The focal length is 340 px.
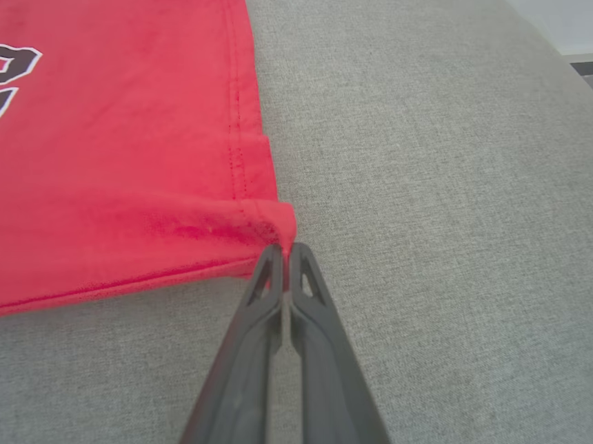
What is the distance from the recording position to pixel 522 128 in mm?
217

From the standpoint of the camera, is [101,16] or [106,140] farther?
[101,16]

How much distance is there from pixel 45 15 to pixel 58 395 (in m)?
0.257

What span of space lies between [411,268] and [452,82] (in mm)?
145

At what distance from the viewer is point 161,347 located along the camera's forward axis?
0.146 m

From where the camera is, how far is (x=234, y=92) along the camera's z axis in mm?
212

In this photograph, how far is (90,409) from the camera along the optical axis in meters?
0.134

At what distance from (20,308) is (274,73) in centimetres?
19.0

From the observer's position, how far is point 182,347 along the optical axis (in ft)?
0.478

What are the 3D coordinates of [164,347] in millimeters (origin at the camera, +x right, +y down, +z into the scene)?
(-58, 55, 146)

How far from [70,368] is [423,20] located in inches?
12.87

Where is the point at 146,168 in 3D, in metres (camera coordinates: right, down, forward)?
(-0.079, -0.028, 0.181)

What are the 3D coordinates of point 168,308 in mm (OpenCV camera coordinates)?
(-59, 40, 153)

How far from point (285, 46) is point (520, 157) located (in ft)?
0.557

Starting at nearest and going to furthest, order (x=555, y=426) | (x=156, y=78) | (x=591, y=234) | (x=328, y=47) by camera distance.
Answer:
(x=555, y=426) < (x=591, y=234) < (x=156, y=78) < (x=328, y=47)

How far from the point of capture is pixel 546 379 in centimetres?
14.7

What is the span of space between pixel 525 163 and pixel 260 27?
0.657 feet

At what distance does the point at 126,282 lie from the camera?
0.483ft

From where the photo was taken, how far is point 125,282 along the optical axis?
147 mm

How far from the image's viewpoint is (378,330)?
153mm

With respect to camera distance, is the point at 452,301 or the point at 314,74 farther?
the point at 314,74

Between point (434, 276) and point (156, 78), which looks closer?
point (434, 276)

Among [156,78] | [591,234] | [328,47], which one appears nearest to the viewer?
[591,234]
